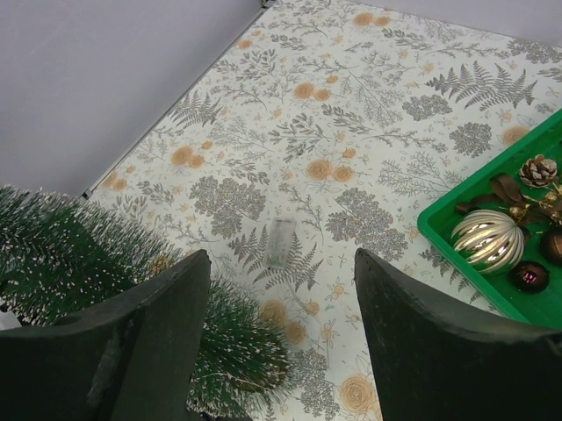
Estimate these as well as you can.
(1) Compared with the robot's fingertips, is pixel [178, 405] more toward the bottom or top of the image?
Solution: bottom
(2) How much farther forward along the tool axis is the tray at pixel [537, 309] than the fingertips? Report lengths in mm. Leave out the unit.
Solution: 84
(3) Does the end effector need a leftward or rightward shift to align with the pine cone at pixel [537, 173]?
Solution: right
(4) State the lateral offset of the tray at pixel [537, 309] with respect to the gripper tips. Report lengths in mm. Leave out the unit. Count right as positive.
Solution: 290
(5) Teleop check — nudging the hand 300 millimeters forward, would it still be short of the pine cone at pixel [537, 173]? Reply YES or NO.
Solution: NO
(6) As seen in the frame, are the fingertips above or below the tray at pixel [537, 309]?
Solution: above
